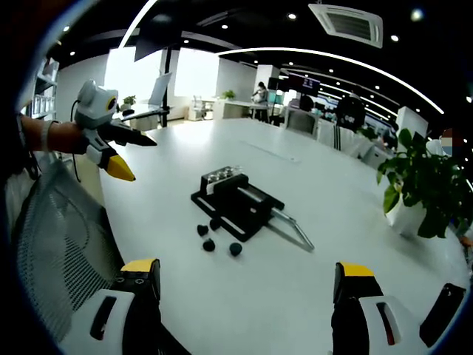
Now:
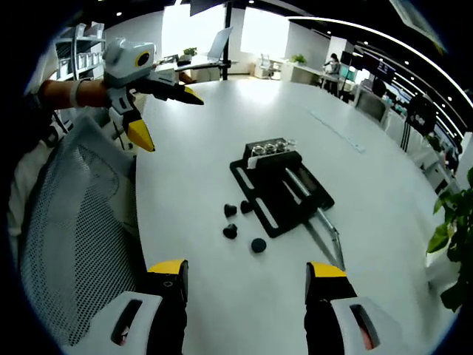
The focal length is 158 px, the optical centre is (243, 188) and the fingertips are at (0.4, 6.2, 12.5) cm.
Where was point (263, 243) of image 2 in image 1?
[239, 246]
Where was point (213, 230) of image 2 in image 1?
[193, 248]
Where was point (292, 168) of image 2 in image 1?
[243, 187]
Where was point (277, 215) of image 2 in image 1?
[241, 225]
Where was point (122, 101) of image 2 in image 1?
[97, 140]
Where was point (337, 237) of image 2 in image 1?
[295, 223]
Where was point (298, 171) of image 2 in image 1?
[248, 188]
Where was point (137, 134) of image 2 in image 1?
[119, 166]
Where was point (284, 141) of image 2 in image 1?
[230, 168]
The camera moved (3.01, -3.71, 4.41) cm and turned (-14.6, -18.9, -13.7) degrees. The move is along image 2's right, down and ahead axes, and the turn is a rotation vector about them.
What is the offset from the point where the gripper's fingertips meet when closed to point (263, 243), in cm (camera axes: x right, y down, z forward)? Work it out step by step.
In image 1: (239, 246)
Lens distortion: small
Corrected for the turn = (239, 246) rotated by (14.6, 18.9, 13.7) degrees = (282, 208)
Parallax in y = 208 - 243 = -35 px
Pixels from centre = 208 - 188 = 20 px
Depth = (focal length * move down - pixels from centre * move ahead) / parallax = (158 * (-3.71) - 20 * 4.41) / (-35) = (-586.18 - 88.2) / (-35) = -674.38 / (-35) = 19.3 cm
Right of the camera ~ 2.6 cm
Down from the camera ~ 7.1 cm
Offset = (right, down, depth) - fingertips = (2.6, 7.1, 19.3) - (0.4, 6.2, 12.5) = (2.2, 0.9, 6.8) cm
Is that point where the fingertips would close? no
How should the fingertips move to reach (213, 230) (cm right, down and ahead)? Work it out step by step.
In image 1: (193, 248)
Lens distortion: too large to triangulate
Depth by eye ~ 20.8 cm
Right of the camera ~ -4.2 cm
Down from the camera ~ 5.8 cm
Offset = (right, down, depth) - fingertips = (-4.2, 5.8, 20.8) - (0.4, 6.2, 12.5) = (-4.6, -0.4, 8.3) cm
Is that point where the fingertips would close? no
